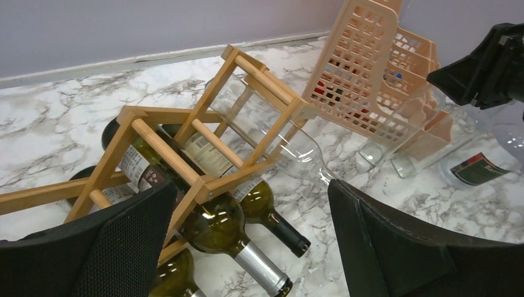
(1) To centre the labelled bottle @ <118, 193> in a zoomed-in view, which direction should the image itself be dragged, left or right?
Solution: right
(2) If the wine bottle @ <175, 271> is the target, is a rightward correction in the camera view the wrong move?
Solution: yes
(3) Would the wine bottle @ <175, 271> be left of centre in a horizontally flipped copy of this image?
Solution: no
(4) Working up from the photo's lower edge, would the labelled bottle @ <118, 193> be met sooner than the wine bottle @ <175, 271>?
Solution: no
